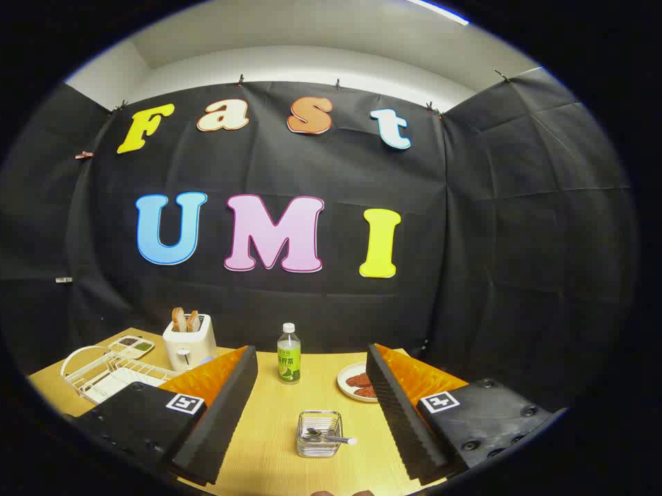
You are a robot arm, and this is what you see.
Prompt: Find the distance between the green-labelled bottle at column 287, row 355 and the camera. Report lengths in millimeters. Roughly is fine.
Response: Approximately 481 mm.

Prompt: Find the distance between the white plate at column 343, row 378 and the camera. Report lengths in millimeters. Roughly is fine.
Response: Approximately 522 mm.

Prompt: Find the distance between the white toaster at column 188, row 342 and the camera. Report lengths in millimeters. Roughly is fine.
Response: Approximately 420 mm.

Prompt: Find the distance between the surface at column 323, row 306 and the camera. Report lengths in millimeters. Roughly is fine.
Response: Approximately 802 mm.

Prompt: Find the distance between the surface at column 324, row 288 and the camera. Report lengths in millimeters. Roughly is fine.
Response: Approximately 805 mm.

